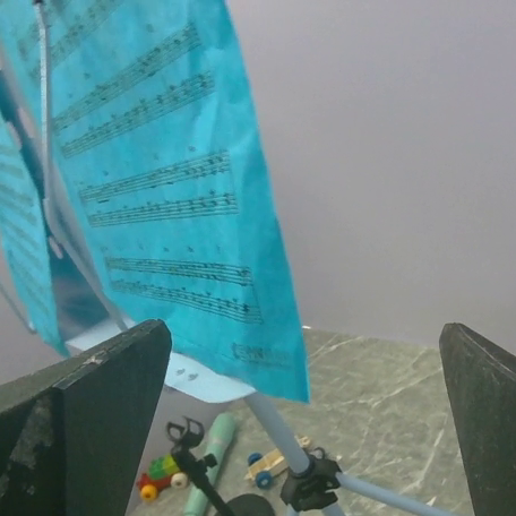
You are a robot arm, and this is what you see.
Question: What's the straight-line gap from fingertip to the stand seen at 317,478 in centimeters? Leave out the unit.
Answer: 36.9

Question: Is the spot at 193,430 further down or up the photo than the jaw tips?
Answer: down

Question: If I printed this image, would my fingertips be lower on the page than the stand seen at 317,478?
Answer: no

